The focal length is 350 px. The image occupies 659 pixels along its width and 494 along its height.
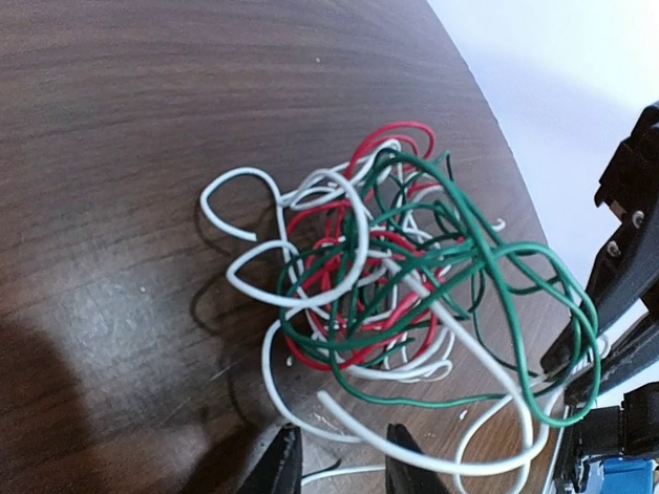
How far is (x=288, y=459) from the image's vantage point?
2.92 inches

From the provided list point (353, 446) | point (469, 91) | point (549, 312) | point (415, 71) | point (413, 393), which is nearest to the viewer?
point (353, 446)

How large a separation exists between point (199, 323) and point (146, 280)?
0.069 feet

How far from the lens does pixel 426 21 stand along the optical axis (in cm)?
37.8

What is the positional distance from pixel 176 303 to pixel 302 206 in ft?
0.208

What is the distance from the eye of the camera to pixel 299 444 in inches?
3.57

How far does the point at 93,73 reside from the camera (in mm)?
96

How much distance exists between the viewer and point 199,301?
0.104 metres

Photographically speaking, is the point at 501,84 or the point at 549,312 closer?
the point at 549,312

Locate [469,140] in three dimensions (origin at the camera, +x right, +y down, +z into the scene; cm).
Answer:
(13.7, -10.6, 31.9)

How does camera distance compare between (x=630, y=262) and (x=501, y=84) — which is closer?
(x=630, y=262)

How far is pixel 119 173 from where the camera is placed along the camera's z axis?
0.316 ft

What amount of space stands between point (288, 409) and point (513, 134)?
0.525 m

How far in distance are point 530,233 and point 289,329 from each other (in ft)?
1.238

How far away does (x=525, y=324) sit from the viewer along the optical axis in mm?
283

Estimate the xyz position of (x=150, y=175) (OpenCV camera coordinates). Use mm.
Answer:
(-58, -23, 104)

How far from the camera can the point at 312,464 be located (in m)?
0.110

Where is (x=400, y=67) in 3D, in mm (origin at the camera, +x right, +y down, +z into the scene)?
(57, -148, 261)

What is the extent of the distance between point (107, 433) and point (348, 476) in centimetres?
9.0

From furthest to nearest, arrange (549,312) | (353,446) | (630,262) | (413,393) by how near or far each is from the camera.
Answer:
1. (549,312)
2. (413,393)
3. (353,446)
4. (630,262)

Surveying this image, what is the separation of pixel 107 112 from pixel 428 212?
181mm

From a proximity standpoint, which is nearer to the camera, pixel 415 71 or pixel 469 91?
pixel 415 71

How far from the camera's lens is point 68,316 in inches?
2.98
